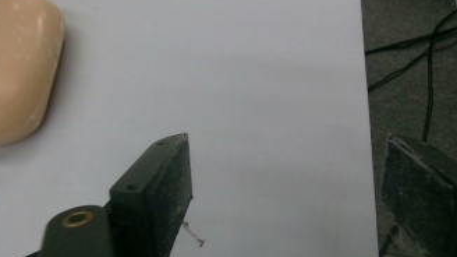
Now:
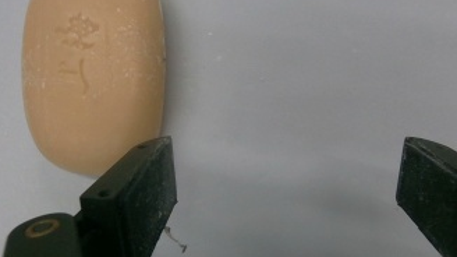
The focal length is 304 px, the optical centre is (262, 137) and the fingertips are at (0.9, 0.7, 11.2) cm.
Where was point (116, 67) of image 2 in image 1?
[7, 51]
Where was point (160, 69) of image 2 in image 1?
[51, 60]
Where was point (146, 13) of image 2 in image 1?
[45, 22]
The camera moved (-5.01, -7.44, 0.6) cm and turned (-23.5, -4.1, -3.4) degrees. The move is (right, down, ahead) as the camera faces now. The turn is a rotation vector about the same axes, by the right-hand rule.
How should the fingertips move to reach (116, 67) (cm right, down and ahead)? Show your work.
Same point in image 1: (7, 51)
Lens distortion: small
Without the rotation = (7, 51) rotated by (23.5, 4.1, 3.4) degrees = (-3, -119)
Disparity in y = -119 - 67 = -186 px
Pixels from centre = -119 - 137 = -256 px
Depth = (focal length · move down - pixels from centre · move ahead) / disparity = (304 · (-7.44) - (-256) · 0.6) / (-186) = (-2261.76 - (-153.6)) / (-186) = -2108.16 / (-186) = 11.3 cm
Right of the camera = (x - centre x) · depth / focal length = (116 - 262) · 11.3 / 304 = -5.4 cm
Down from the camera = (y - centre y) · depth / focal length = (67 - 137) · 11.3 / 304 = -2.6 cm
From the fingertips = (right, down, depth) - fingertips = (-5.4, -2.6, 11.3) - (0.9, 0.7, 11.2) = (-6.3, -3.3, 0.1) cm
Is that point where the fingertips would close? no
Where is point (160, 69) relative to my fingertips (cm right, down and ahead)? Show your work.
Same point in image 1: (51, 60)
Lens distortion: small
Without the rotation = (51, 60) rotated by (23.5, 4.1, 3.4) degrees = (49, -105)
Disparity in y = -105 - 69 = -174 px
Pixels from centre = -105 - 137 = -242 px
Depth = (focal length · move down - pixels from centre · move ahead) / disparity = (304 · (-7.44) - (-242) · 0.6) / (-174) = (-2261.76 - (-145.2)) / (-174) = -2116.56 / (-174) = 12.2 cm
Right of the camera = (x - centre x) · depth / focal length = (160 - 262) · 12.2 / 304 = -4.1 cm
Down from the camera = (y - centre y) · depth / focal length = (69 - 137) · 12.2 / 304 = -2.7 cm
From the fingertips = (right, down, depth) - fingertips = (-4.1, -2.7, 12.2) - (0.9, 0.7, 11.2) = (-5.0, -3.4, 1.0) cm
Is that point where the fingertips would close? no
